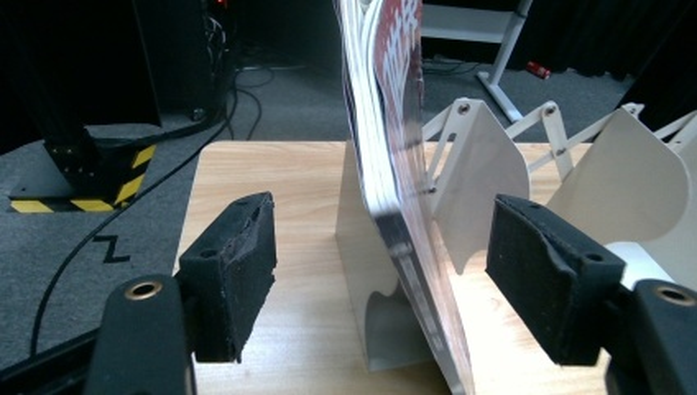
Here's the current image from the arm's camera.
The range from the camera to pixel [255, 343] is 28 centimeters.
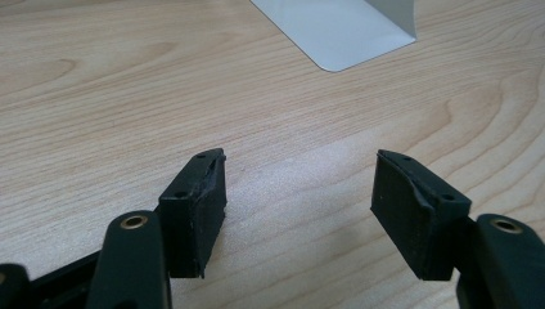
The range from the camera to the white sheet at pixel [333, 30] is 19 centimeters.
